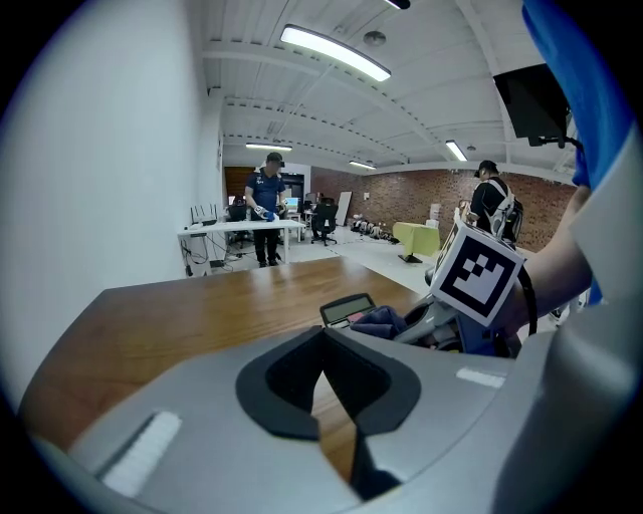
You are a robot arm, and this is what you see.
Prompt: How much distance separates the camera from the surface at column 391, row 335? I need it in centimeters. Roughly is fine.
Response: 17 centimeters.

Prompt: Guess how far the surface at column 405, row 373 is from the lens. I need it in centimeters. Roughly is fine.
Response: 5 centimeters.

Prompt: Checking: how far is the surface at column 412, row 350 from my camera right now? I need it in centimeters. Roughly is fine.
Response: 7 centimeters.

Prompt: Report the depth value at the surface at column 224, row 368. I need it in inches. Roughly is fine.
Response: 2 inches.

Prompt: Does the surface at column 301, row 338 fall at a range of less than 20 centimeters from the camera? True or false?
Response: True.

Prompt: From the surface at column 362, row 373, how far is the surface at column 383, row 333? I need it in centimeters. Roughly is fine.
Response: 12 centimeters.

